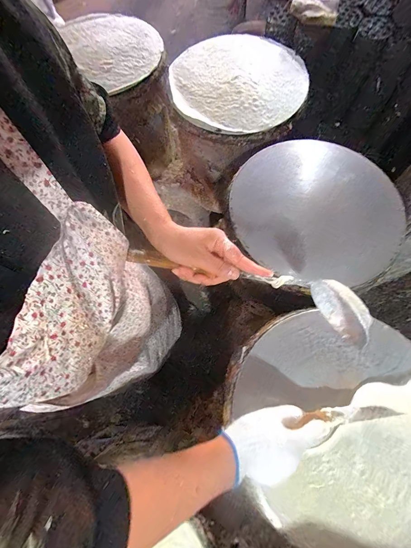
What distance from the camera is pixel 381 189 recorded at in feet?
1.96

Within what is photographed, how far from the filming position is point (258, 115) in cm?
68.9

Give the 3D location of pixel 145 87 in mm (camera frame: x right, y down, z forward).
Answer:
(-182, -568, 781)

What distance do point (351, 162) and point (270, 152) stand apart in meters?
0.20

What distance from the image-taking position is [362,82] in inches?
34.20

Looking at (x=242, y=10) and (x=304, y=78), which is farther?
(x=242, y=10)

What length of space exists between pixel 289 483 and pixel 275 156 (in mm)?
684

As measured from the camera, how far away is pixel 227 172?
81.5 cm

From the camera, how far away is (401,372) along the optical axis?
0.47 m

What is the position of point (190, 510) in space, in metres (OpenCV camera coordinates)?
(-0.017, 0.261, 0.283)

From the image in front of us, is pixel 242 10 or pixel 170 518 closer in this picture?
pixel 170 518

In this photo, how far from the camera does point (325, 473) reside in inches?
16.52

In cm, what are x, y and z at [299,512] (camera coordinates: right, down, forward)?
(14.9, 37.7, 40.6)

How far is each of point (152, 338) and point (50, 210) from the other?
498 millimetres

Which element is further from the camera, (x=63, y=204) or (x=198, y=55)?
(x=198, y=55)

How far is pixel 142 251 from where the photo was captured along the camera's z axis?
1.274 ft

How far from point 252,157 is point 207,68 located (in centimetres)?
34.8

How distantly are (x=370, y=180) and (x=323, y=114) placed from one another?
56.5 centimetres

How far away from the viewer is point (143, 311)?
0.51 meters

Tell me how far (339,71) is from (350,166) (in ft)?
1.69

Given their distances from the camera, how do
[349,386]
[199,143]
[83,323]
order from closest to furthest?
1. [83,323]
2. [349,386]
3. [199,143]

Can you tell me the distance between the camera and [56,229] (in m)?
0.24

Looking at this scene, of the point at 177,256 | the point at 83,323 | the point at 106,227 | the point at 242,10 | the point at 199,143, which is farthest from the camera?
the point at 242,10
